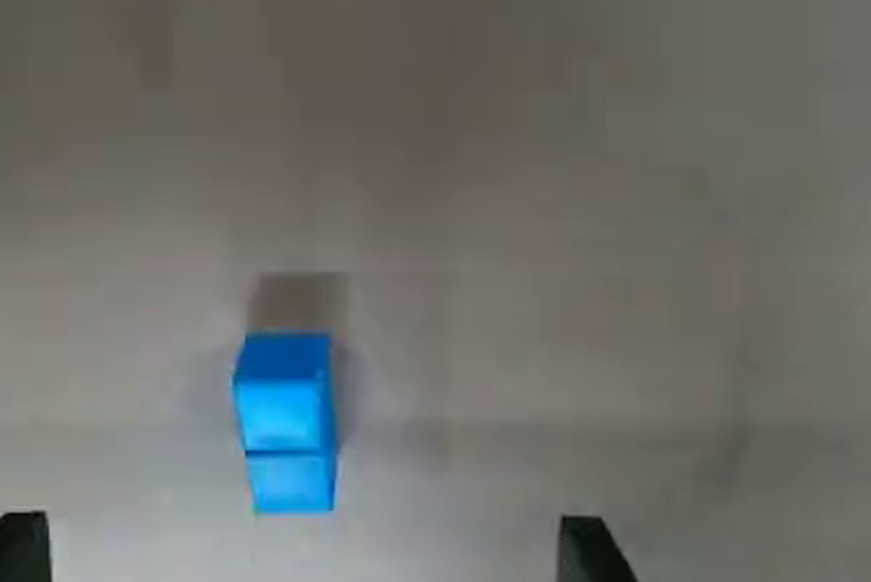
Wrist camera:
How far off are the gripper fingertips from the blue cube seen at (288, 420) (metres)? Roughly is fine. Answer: Around 0.04 metres.
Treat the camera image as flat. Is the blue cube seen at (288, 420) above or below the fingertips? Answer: Above.
